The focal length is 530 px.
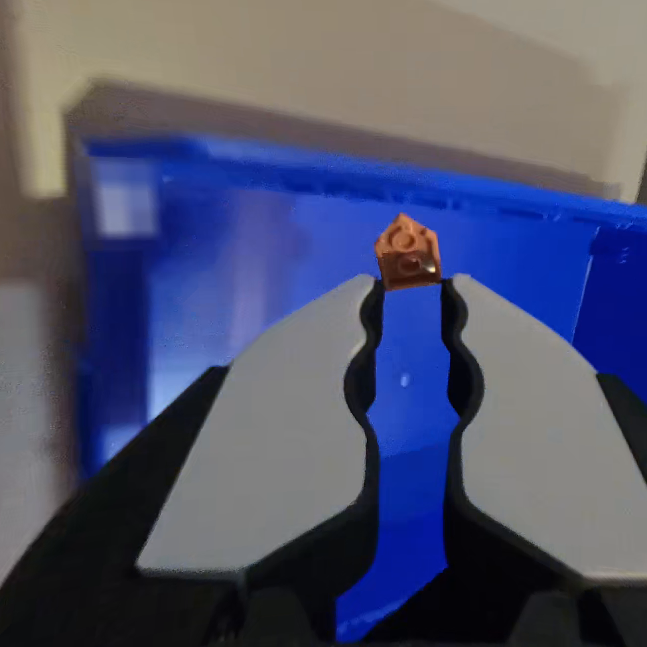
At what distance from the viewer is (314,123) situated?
0.735ft

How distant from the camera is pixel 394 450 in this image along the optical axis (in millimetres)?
299

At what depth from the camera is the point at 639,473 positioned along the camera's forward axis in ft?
0.231

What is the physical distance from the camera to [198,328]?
0.758ft

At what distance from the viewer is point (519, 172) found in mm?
276

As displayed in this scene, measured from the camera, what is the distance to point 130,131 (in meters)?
0.200

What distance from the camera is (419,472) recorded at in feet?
1.024

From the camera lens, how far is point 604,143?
0.295 m

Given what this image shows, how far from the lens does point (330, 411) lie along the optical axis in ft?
0.287

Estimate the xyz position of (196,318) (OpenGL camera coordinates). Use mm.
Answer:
(-48, 2, -229)

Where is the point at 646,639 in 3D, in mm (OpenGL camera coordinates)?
(35, -34, -53)
